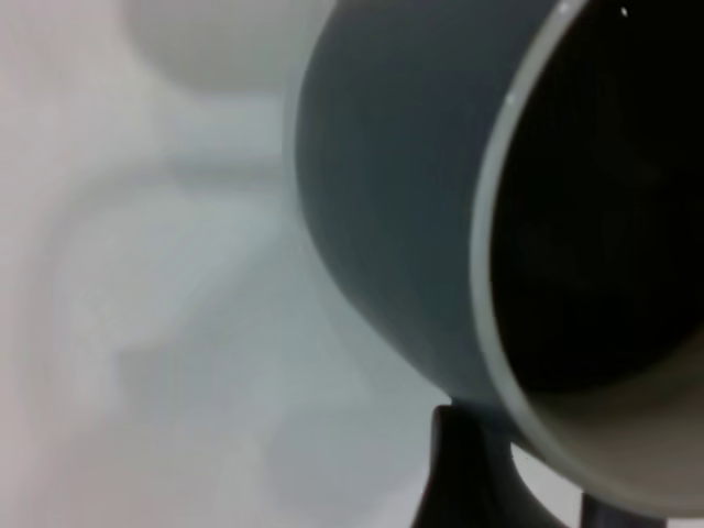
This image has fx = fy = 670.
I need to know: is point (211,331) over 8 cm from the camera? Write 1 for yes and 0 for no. 1
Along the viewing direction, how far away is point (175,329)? about 16.1 cm
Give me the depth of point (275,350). about 17.0 cm
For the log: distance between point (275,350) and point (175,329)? about 2.5 cm
